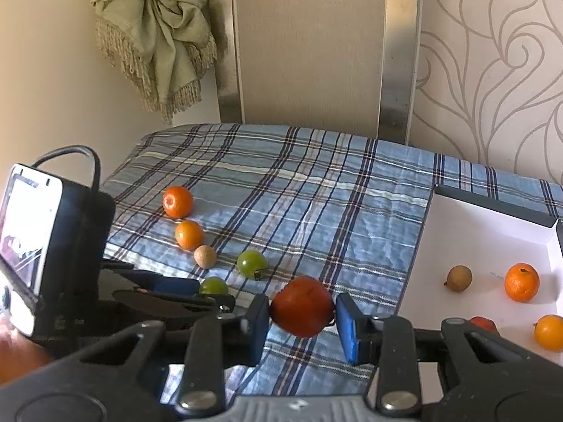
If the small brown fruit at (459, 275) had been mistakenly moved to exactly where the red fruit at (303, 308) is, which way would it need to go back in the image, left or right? right
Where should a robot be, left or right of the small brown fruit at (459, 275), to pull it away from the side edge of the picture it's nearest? left
